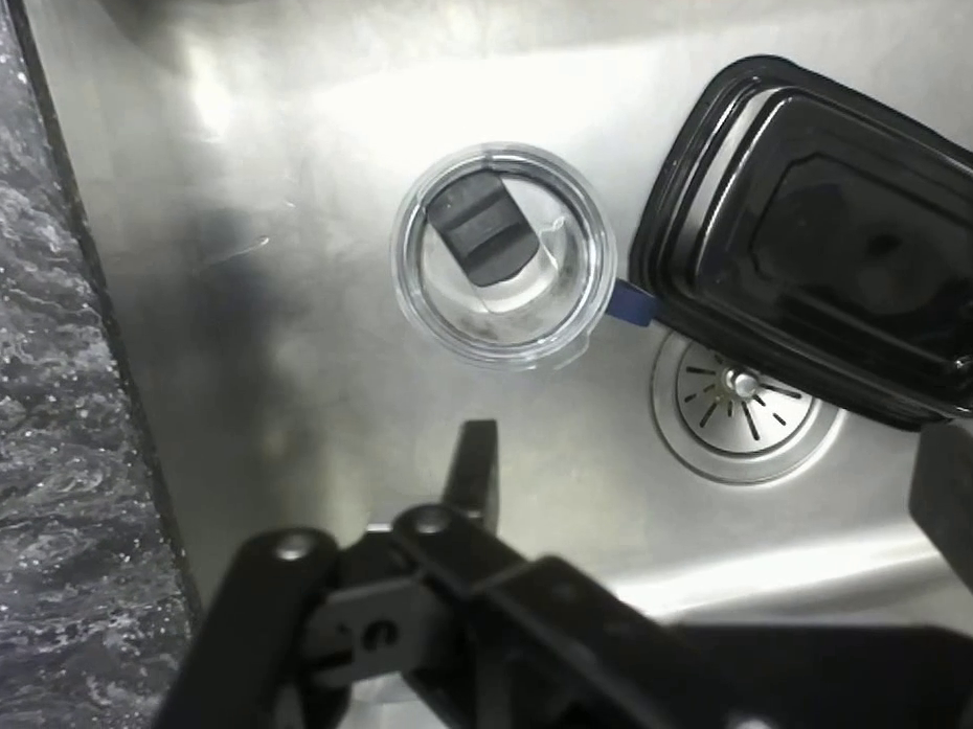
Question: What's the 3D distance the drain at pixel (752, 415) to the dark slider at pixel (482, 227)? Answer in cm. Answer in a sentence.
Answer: It comes to 22.0 centimetres.

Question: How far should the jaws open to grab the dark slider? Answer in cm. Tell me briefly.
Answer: Looks like 3.3 centimetres.

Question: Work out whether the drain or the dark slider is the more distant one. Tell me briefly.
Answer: Probably the drain.

